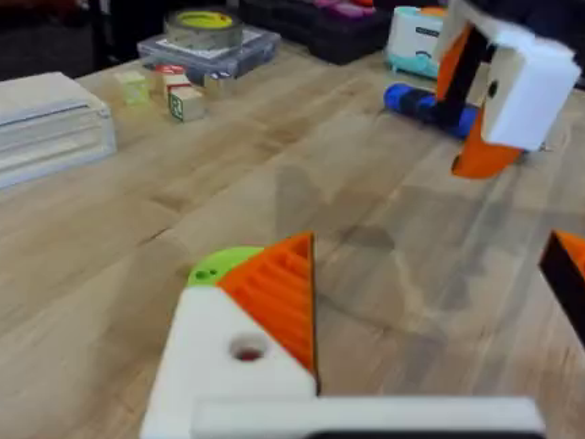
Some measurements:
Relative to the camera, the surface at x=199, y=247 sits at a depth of 42.5 centimeters.
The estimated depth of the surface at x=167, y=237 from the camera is 43.1 centimeters.
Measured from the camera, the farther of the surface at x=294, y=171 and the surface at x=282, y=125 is the surface at x=282, y=125.
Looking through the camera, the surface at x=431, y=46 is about 76.4 centimeters away.
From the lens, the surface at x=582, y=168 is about 60.7 centimeters away.
